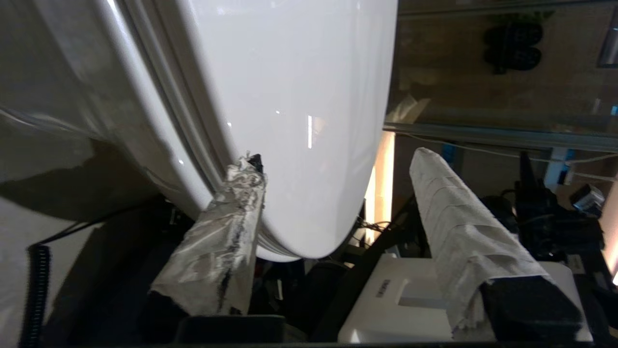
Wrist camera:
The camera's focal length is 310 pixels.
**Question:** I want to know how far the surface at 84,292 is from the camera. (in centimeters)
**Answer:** 57.3 centimeters

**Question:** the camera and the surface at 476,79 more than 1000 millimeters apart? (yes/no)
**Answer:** yes

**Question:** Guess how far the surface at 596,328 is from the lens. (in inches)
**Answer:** 12.9 inches

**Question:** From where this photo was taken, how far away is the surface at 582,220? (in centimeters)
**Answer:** 56.6 centimeters

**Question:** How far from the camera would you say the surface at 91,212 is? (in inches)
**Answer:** 21.6 inches

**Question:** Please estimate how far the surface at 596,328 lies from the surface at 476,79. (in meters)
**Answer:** 1.491 meters

